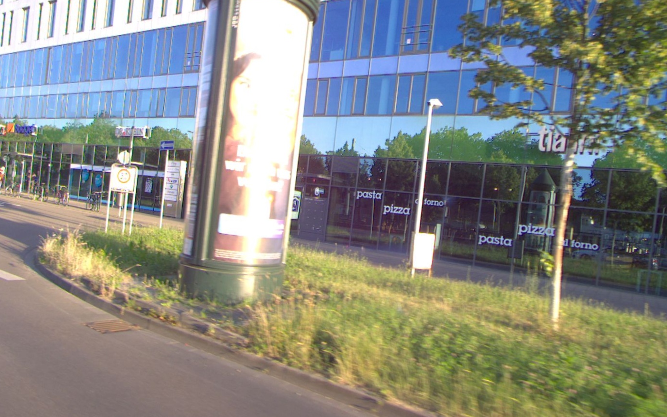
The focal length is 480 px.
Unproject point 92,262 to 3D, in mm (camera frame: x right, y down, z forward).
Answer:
(-3853, 840, 7536)

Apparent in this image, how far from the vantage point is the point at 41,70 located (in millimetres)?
35999

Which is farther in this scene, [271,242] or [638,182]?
[638,182]

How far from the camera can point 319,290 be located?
25.8 ft

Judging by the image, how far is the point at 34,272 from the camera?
775 centimetres

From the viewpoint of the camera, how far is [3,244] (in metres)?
10.2

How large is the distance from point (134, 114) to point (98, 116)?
4.10 metres

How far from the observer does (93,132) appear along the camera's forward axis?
104ft

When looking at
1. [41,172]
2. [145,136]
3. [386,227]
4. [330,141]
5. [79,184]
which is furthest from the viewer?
[386,227]

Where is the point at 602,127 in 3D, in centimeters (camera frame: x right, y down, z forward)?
(366, -105, 658)

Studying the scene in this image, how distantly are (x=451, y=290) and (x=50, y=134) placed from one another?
1366 inches

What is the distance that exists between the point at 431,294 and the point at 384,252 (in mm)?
10994

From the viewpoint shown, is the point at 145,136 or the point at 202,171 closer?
the point at 202,171

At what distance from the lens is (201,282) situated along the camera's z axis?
6.23 meters

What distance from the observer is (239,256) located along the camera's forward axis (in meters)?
6.27

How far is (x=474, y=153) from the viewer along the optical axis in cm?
1816

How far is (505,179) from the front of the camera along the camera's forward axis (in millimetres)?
40432

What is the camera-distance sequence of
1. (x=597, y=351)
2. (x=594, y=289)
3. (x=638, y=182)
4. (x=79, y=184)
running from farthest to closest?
(x=79, y=184)
(x=638, y=182)
(x=594, y=289)
(x=597, y=351)

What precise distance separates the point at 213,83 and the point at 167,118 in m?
23.2

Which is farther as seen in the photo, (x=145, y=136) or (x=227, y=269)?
(x=145, y=136)

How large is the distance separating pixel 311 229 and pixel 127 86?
54.5 feet

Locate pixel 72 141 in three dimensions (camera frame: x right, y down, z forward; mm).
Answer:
(-18172, -4464, 33042)

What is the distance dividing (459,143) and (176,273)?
1329 cm
